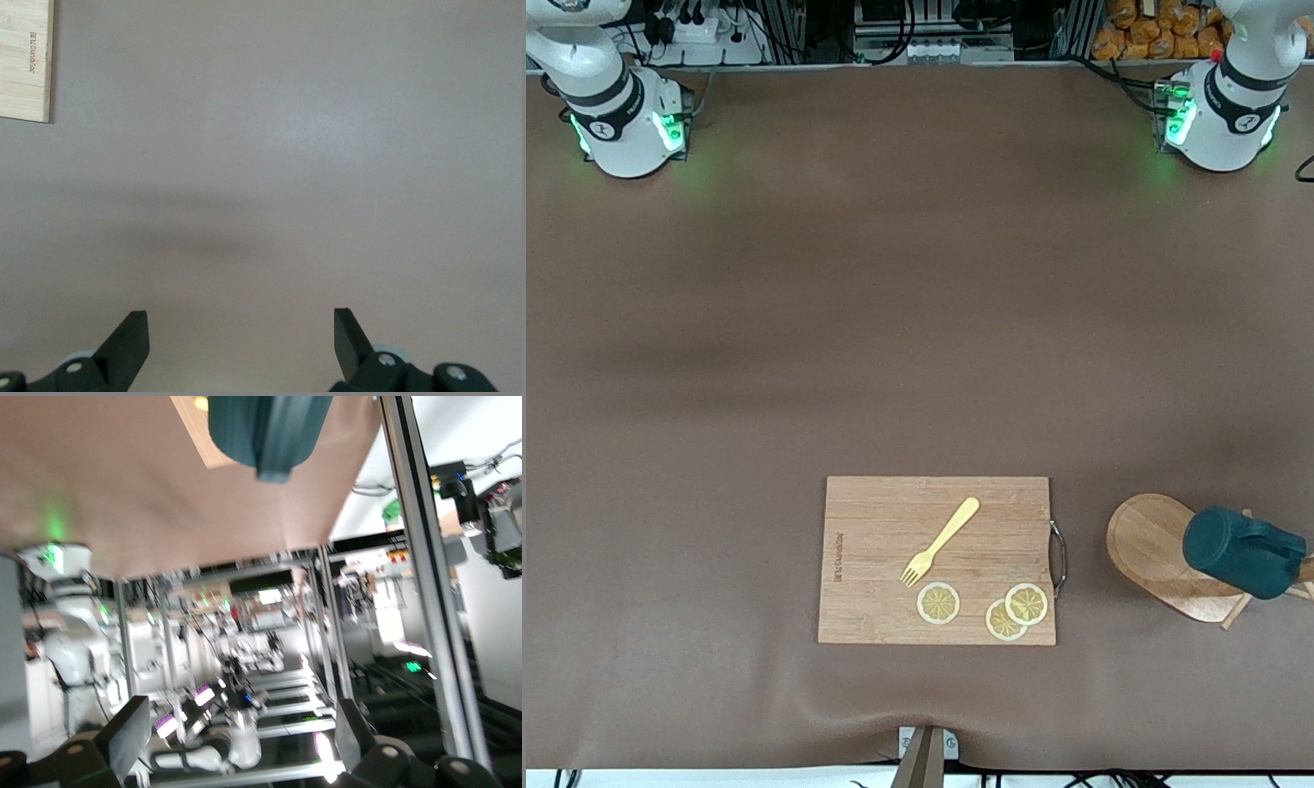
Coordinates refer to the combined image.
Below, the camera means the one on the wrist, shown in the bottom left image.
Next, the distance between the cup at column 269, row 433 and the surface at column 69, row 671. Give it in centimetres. 109.0
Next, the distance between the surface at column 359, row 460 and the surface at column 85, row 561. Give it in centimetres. 96.3
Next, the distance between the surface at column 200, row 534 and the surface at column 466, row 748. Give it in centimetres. 103.5
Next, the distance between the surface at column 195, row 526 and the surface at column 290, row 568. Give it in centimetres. 130.4
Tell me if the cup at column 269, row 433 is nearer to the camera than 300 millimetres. Yep.
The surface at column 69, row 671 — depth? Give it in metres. 1.007
